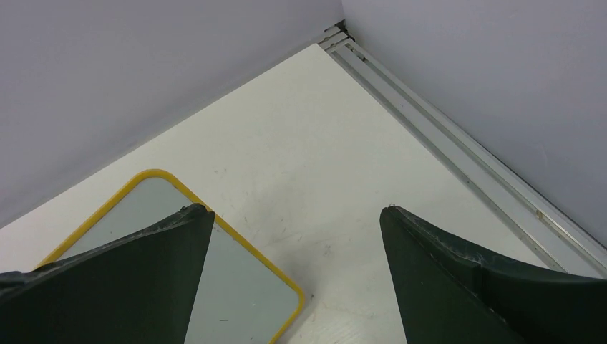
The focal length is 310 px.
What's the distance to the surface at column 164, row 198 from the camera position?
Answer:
0.245 metres
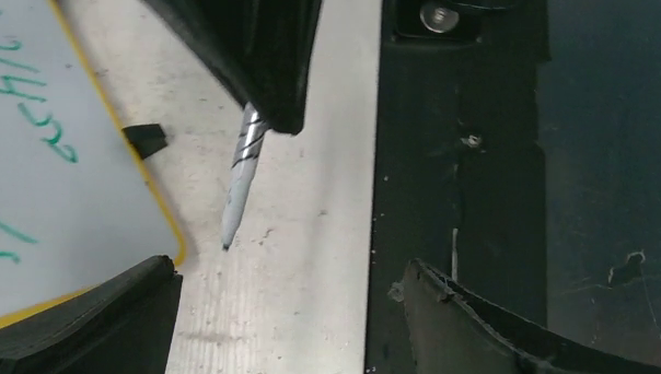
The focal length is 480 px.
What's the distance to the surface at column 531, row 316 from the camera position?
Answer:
0.353 metres
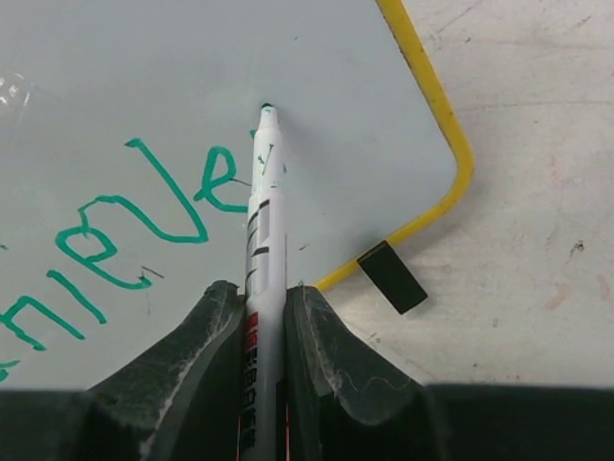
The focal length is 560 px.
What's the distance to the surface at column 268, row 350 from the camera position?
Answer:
0.114 metres
